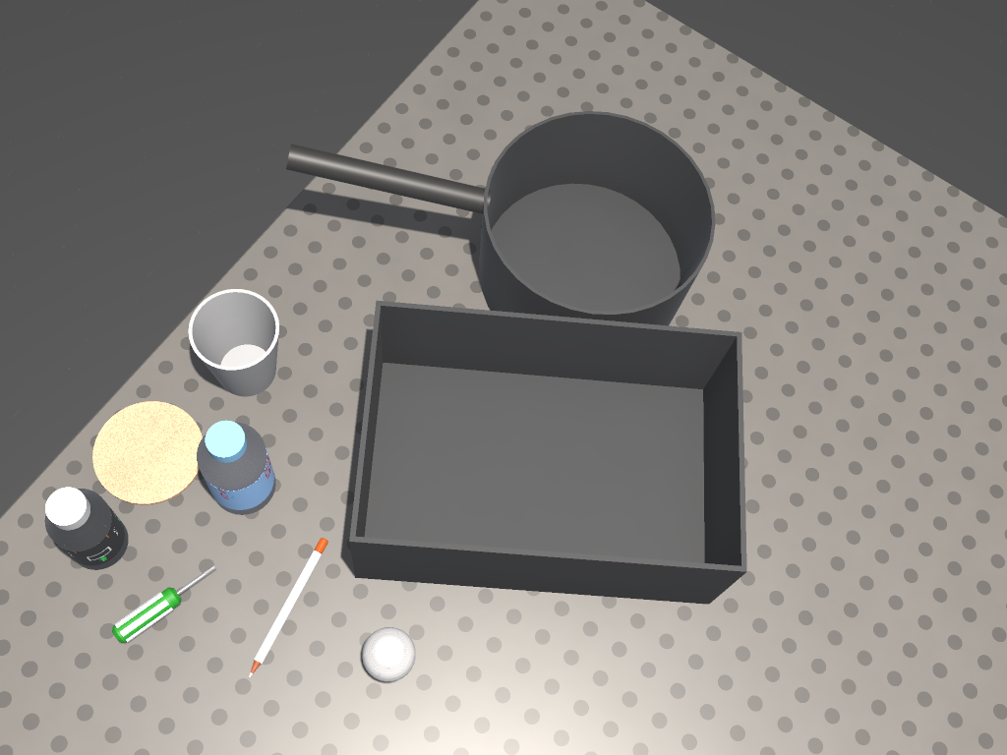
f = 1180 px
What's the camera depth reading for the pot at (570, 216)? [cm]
113.2
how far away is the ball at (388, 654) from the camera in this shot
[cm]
92.4
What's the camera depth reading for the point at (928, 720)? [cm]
98.0
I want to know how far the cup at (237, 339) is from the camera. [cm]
104.5
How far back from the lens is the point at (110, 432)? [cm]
101.5
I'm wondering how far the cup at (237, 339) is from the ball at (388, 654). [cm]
31.4
